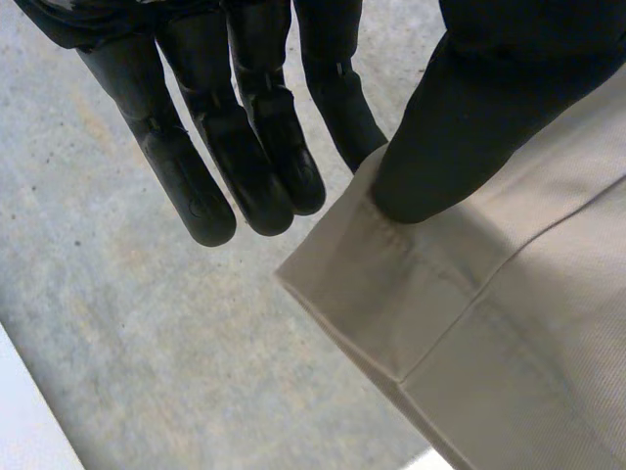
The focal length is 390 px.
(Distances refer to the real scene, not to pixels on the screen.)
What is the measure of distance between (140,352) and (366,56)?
50.4 centimetres

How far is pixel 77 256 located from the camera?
19.46 inches

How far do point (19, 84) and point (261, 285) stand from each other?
0.425m

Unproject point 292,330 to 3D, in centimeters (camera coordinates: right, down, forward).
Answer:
(-2.7, 12.0, 49.8)

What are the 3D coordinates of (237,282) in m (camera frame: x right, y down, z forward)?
(-0.100, 0.058, 0.501)

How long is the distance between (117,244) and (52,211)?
0.318 ft

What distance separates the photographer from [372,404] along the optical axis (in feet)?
1.620

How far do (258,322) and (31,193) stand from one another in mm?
343

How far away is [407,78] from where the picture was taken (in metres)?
0.543

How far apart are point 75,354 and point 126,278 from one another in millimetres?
113

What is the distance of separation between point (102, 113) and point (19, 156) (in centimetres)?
12.1

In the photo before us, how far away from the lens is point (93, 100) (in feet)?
1.691

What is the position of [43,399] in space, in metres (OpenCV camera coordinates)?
(-0.328, 0.196, 0.461)

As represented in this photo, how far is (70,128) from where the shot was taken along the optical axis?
51.0 centimetres

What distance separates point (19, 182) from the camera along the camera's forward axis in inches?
19.66

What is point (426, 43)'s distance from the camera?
55.0 cm

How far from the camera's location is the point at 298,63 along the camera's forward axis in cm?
53.9

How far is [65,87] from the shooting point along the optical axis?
515 mm
